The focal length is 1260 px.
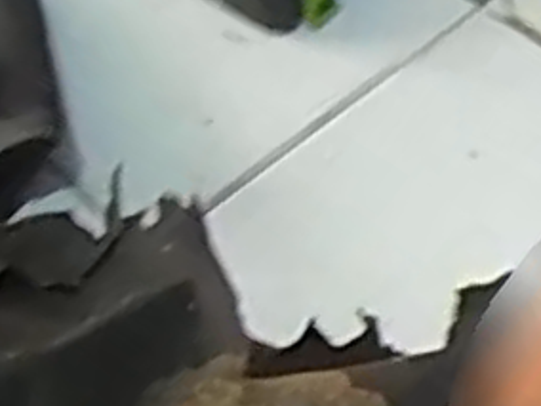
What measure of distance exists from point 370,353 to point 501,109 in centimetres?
35.6

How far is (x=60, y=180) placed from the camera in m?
1.013

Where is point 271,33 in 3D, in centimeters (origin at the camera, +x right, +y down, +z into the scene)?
(0.1, -15.3, 113.3)

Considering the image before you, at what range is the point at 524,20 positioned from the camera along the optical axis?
3.666 ft

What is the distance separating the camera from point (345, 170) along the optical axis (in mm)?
1041

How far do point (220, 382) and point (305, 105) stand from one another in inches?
18.93

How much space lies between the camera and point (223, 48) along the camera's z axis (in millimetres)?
1109

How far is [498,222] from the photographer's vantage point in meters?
1.001

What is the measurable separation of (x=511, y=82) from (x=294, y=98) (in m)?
0.185

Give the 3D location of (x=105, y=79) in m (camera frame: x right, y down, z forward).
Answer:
(-0.139, -0.105, 1.059)

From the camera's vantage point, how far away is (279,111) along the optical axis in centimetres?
107.6

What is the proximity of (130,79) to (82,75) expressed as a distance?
0.040 metres

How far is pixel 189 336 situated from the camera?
26.98 inches

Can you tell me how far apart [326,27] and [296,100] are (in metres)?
0.092

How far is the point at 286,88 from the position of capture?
3.579 feet

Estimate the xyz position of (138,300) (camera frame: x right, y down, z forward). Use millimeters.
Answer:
(-75, 54, 712)

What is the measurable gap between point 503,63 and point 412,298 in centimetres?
24.8

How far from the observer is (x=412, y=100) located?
3.554 feet
